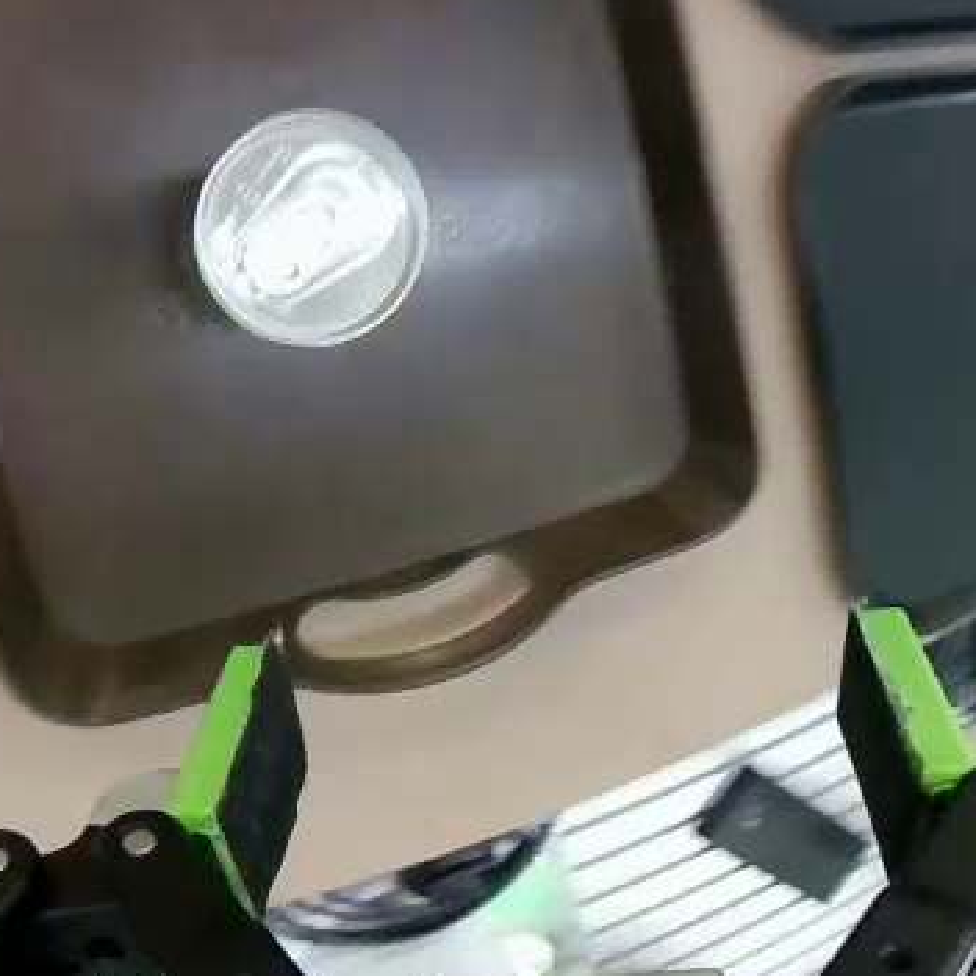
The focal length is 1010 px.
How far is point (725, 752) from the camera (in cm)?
59.8
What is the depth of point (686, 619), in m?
0.41
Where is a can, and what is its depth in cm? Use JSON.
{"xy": [311, 228], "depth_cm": 22.0}
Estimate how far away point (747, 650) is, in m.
0.42
